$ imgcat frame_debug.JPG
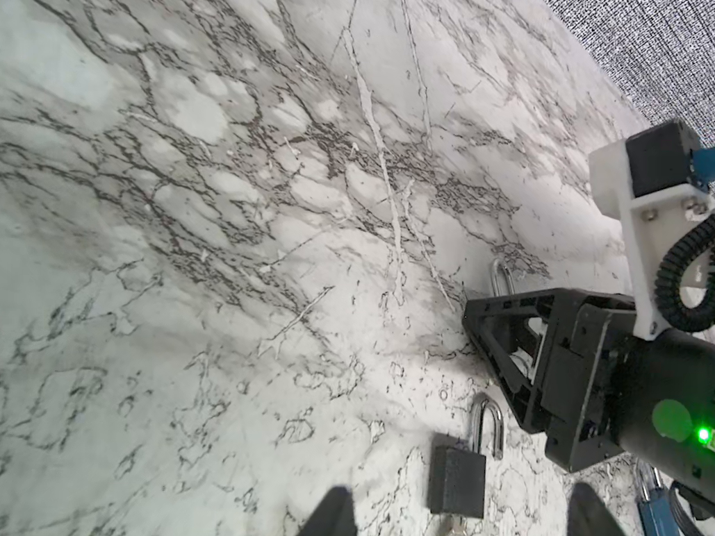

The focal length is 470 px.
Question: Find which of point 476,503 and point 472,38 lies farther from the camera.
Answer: Point 472,38.

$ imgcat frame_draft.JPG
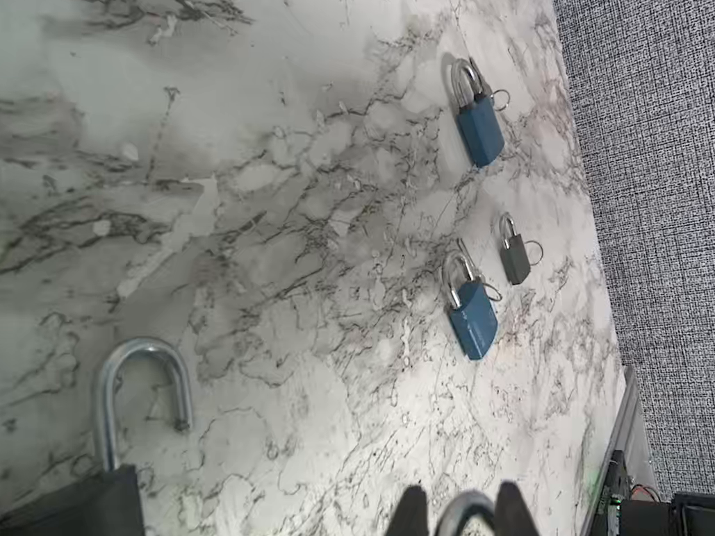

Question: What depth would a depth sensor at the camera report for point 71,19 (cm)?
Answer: Roughly 15.0 centimeters.

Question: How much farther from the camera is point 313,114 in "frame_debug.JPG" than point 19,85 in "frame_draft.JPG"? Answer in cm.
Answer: 11.3 centimeters.

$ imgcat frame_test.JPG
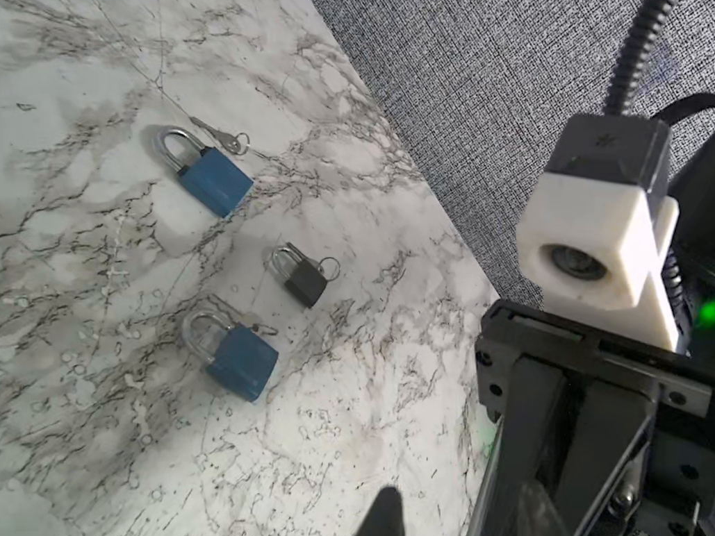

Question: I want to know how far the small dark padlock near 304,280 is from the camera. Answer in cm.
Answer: Roughly 40.2 centimeters.

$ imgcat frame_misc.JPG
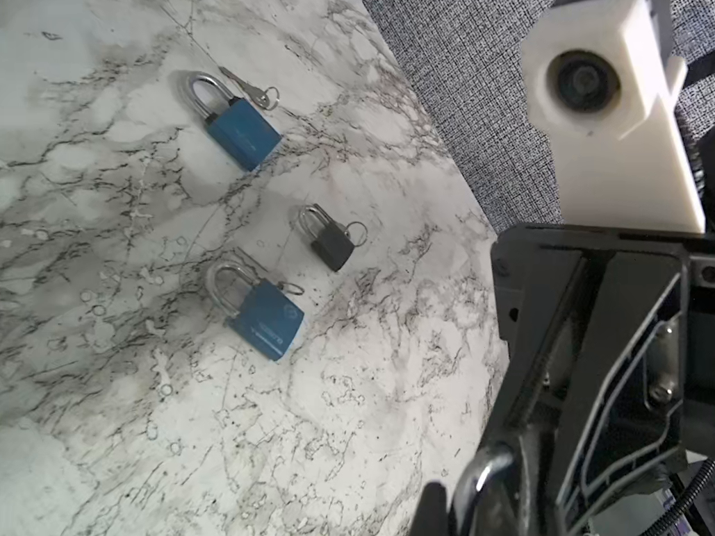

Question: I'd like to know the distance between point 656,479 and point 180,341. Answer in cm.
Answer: Roughly 23.4 centimeters.

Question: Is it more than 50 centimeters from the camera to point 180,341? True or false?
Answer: False.

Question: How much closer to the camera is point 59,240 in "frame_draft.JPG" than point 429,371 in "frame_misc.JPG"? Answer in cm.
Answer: 27.1 centimeters.

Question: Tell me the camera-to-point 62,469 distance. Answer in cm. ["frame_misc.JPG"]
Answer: Roughly 22.1 centimeters.

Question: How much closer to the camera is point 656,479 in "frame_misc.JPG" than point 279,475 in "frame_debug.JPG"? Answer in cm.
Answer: 4.2 centimeters.

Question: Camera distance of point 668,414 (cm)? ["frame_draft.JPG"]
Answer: Roughly 66.3 centimeters.

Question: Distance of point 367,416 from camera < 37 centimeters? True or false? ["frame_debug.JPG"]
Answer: True.

